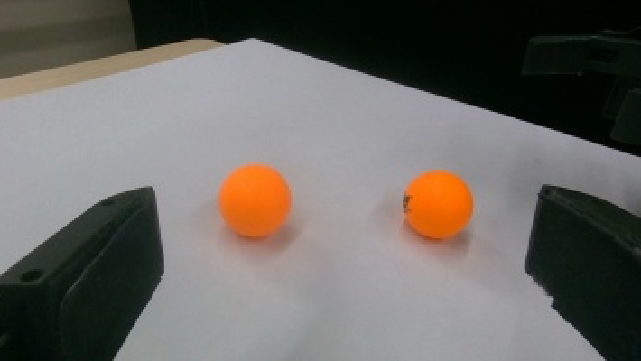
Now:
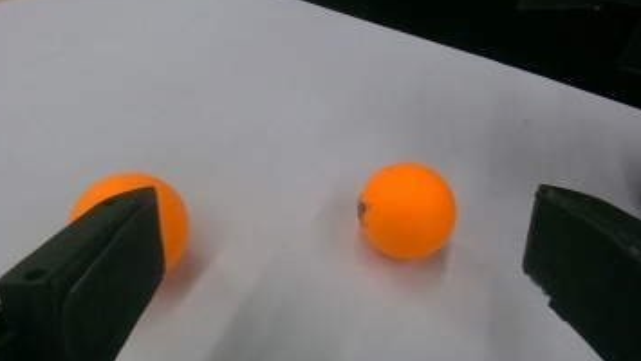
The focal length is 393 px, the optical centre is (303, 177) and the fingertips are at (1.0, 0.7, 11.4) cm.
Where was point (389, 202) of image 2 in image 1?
[426, 194]
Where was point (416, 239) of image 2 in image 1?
[445, 222]
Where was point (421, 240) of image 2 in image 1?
[449, 223]
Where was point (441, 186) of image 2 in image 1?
[463, 187]
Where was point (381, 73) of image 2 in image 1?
[419, 122]
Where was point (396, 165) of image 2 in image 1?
[431, 171]
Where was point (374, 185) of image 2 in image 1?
[415, 183]
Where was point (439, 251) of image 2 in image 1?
[463, 236]
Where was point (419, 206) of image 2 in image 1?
[448, 198]
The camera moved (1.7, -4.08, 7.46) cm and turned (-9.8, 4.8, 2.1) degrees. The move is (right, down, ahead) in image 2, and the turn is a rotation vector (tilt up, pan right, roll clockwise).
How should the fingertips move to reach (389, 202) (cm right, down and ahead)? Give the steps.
Same point in image 1: (426, 194)
Lens distortion: small
With the camera's turn undone = (426, 194) rotated by (9.8, -4.8, -2.1) degrees = (391, 123)
Parallax in y = 123 − 202 = -79 px
Pixels from centre = 123 − 177 = -54 px
Depth = (focal length × move down − pixels from centre × move ahead) ÷ parallax = (393 × (-4.08) − (-54) × 7.46) ÷ (-79) = (-1603.44 − (-402.84)) ÷ (-79) = -1200.6 ÷ (-79) = 15.2 cm
Right of the camera = (x − centre x) × depth ÷ focal length = (389 − 303) × 15.2 ÷ 393 = 3.3 cm
Down from the camera = (y − centre y) × depth ÷ focal length = (202 − 177) × 15.2 ÷ 393 = 1.0 cm
Offset = (right, down, depth) − fingertips = (3.3, 1.0, 15.2) − (1.0, 0.7, 11.4) = (2.3, 0.3, 3.8) cm
Between the fingers? no
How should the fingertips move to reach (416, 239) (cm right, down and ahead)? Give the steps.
Same point in image 1: (445, 222)
Lens distortion: small
With the camera's turn undone = (445, 222) rotated by (9.8, -4.8, -2.1) degrees = (409, 150)
Parallax in y = 150 − 239 = -89 px
Pixels from centre = 150 − 177 = -27 px
Depth = (focal length × move down − pixels from centre × move ahead) ÷ parallax = (393 × (-4.08) − (-27) × 7.46) ÷ (-89) = (-1603.44 − (-201.42)) ÷ (-89) = -1402.02 ÷ (-89) = 15.8 cm
Right of the camera = (x − centre x) × depth ÷ focal length = (416 − 303) × 15.8 ÷ 393 = 4.5 cm
Down from the camera = (y − centre y) × depth ÷ focal length = (239 − 177) × 15.8 ÷ 393 = 2.5 cm
Offset = (right, down, depth) − fingertips = (4.5, 2.5, 15.8) − (1.0, 0.7, 11.4) = (3.5, 1.8, 4.4) cm
Between the fingers? no
